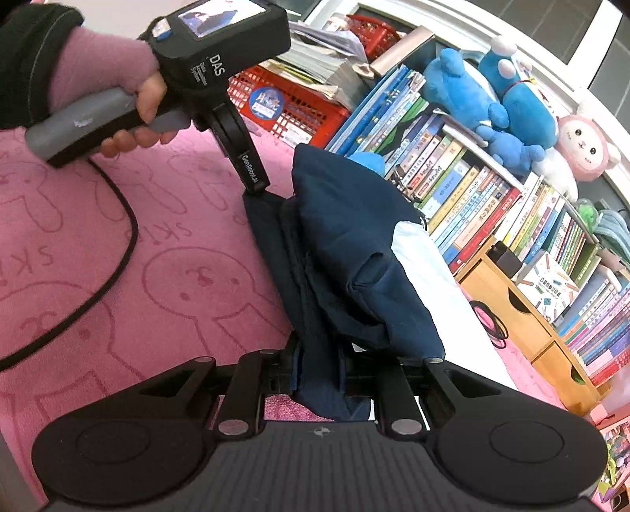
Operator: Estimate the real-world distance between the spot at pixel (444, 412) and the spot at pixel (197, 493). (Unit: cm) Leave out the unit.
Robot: 6.0
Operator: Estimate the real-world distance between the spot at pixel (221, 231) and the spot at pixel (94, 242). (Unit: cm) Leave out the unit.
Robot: 10.1
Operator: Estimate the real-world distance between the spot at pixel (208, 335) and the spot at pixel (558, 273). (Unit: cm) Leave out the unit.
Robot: 59.1
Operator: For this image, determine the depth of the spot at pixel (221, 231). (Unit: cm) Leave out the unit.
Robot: 21.4
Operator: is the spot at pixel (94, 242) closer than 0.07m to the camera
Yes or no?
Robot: no
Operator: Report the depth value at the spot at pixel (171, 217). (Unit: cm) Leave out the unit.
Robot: 18.9
